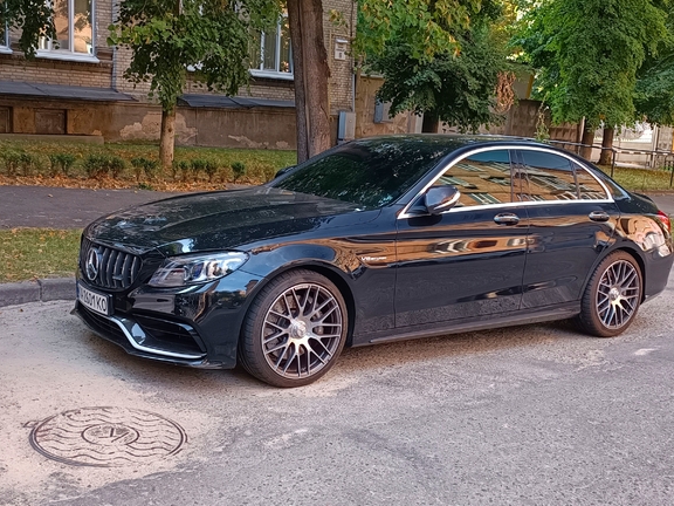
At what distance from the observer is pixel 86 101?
2090cm

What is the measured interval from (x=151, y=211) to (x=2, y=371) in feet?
4.82

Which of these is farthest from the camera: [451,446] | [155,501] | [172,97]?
[172,97]

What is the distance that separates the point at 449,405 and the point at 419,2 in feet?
23.1

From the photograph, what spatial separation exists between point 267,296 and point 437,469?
1551 mm

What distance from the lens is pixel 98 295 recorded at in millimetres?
5302

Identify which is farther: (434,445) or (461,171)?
(461,171)

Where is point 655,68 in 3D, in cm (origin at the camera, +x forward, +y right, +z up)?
(2626, 1033, 597)

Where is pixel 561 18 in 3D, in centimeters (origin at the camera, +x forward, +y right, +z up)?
(2239, 618, 647)

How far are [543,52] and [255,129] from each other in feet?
39.2

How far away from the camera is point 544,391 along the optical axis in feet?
18.1

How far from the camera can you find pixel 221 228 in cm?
522

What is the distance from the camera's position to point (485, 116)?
20.5m

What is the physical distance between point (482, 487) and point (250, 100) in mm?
21387

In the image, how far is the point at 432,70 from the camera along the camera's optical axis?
19893mm

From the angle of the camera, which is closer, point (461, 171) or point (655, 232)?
point (461, 171)

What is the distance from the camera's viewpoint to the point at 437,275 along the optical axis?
5.80 meters

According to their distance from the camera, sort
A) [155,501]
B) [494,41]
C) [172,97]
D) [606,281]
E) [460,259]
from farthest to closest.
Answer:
[494,41] → [172,97] → [606,281] → [460,259] → [155,501]

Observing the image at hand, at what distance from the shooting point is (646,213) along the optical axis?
24.2 ft

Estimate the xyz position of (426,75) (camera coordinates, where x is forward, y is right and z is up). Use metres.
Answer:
(19.69, 2.17, 4.29)

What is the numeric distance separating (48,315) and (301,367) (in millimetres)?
2460

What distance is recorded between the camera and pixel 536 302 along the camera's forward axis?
255 inches

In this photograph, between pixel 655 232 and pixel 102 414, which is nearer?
pixel 102 414
